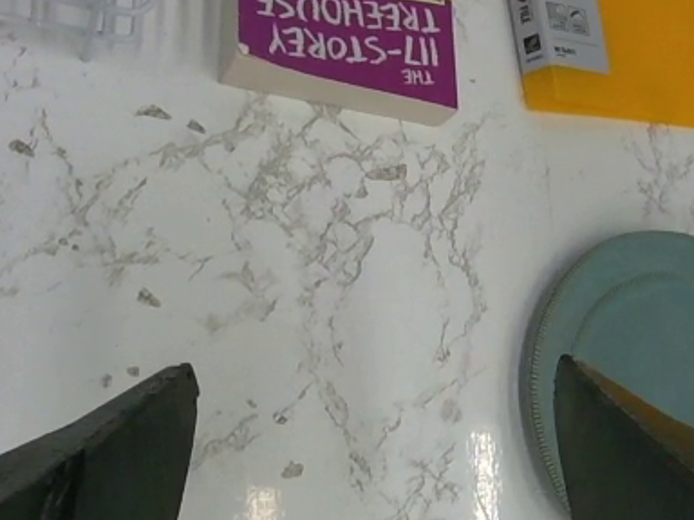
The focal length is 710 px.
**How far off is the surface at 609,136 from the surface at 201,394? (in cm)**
32

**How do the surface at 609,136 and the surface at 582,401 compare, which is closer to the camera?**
surface at 582,401

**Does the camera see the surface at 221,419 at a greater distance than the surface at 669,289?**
No.

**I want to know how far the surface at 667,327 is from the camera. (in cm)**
44

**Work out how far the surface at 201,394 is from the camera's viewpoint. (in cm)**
32

